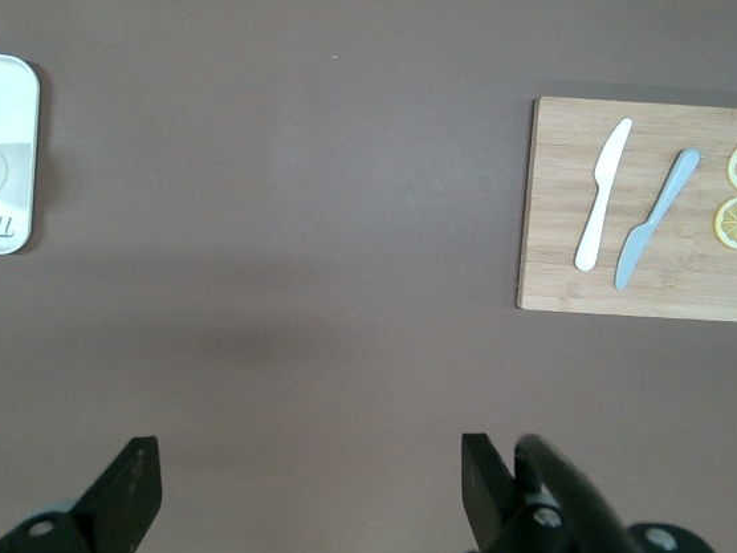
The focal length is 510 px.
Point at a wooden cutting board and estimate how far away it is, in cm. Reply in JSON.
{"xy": [689, 276], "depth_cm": 58.2}
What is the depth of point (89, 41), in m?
0.566
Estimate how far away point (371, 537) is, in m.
0.624
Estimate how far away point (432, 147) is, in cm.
58.2
